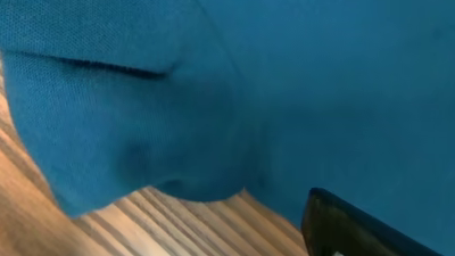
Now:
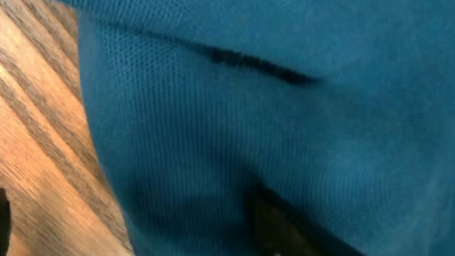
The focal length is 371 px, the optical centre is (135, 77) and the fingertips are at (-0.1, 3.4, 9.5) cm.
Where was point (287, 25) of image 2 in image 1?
[115, 42]
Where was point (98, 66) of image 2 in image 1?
[7, 76]
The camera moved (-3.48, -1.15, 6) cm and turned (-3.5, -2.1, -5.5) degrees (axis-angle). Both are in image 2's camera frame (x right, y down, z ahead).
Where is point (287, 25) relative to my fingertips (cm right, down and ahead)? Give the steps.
Match in image 1: (115, 42)
Lens distortion: small
With the camera's turn undone = (115, 42) rotated by (3.5, 2.1, 5.5) degrees = (133, 18)
Parallax in x = 133 - 287 = -154 px
Pixels from centre = 133 - 135 = -2 px
Depth = (focal length · move right - pixels from centre · move ahead) / parallax = (371 · (-3.48) - (-2) · 6) / (-154) = (-1291.08 - (-12)) / (-154) = -1279.08 / (-154) = 8.3 cm
Right of the camera = (x - centre x) · depth / focal length = (287 - 135) · 8.3 / 371 = 3.4 cm
Down from the camera = (y - centre y) · depth / focal length = (25 - 77) · 8.3 / 371 = -1.2 cm
Offset = (right, down, depth) - fingertips = (3.4, -1.2, 8.3) - (-0.1, 3.4, 9.5) = (3.5, -4.6, -1.2) cm
Between the fingers? no
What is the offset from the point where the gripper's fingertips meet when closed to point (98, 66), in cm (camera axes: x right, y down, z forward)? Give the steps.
Match in image 1: (7, 76)
Lens distortion: small
With the camera's turn undone = (7, 76) rotated by (3.5, 2.1, 5.5) degrees = (23, 42)
Parallax in x = 23 - 98 = -75 px
Pixels from centre = 23 - 135 = -112 px
Depth = (focal length · move right - pixels from centre · move ahead) / parallax = (371 · (-3.48) - (-112) · 6) / (-75) = (-1291.08 - (-672)) / (-75) = -619.08 / (-75) = 8.3 cm
Right of the camera = (x - centre x) · depth / focal length = (98 - 135) · 8.3 / 371 = -0.8 cm
Down from the camera = (y - centre y) · depth / focal length = (66 - 77) · 8.3 / 371 = -0.2 cm
Offset = (right, down, depth) - fingertips = (-0.8, -0.2, 8.3) - (-0.1, 3.4, 9.5) = (-0.7, -3.6, -1.2) cm
Between the fingers? no
